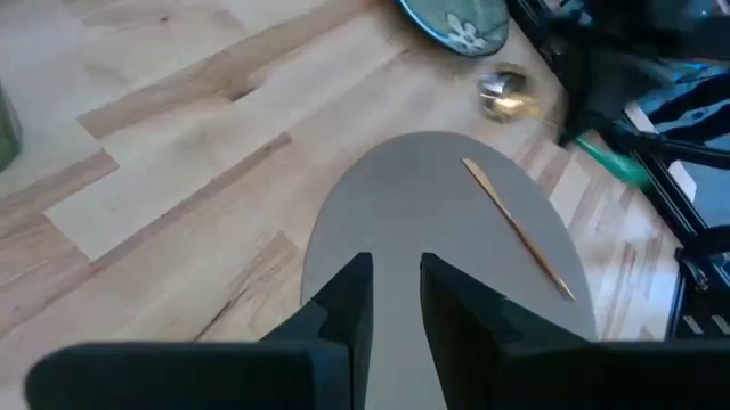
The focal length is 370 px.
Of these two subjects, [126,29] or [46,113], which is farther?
[126,29]

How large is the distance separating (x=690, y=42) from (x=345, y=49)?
0.958 ft

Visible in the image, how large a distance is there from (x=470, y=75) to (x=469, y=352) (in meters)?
0.479

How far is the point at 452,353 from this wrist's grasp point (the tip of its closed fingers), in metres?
0.031

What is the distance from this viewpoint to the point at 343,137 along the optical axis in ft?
1.199

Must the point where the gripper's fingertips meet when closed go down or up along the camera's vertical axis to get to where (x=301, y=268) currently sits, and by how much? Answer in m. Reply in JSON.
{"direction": "down", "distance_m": 0.030}

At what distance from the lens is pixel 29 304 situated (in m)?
0.220

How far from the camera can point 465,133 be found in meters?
0.453

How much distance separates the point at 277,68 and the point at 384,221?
0.586ft

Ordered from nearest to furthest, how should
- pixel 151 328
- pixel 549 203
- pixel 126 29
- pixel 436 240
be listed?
pixel 151 328 → pixel 126 29 → pixel 436 240 → pixel 549 203

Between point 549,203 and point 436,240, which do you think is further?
point 549,203

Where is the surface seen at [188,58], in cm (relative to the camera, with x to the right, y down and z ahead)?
(-15.2, -12.9, 31.2)

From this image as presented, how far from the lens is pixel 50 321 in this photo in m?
0.223

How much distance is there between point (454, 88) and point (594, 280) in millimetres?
318

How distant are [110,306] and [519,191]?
437 mm

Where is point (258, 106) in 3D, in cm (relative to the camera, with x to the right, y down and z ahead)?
(-9.8, -9.2, 33.0)

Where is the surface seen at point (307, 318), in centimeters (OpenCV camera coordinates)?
(-1.1, 2.0, 6.6)

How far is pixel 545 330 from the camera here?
0.063m

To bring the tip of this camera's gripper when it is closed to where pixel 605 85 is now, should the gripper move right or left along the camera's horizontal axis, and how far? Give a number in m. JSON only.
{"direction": "right", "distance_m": 0.166}

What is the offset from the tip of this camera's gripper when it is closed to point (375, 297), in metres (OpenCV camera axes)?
(-0.003, 0.060, 0.222)

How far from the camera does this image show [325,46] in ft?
1.272

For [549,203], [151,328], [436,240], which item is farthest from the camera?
[549,203]

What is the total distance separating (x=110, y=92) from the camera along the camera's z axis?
275mm

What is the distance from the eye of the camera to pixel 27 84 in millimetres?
252

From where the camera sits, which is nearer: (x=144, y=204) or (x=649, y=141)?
(x=144, y=204)

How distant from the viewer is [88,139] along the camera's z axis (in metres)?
0.259

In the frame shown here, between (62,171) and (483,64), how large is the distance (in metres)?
0.486
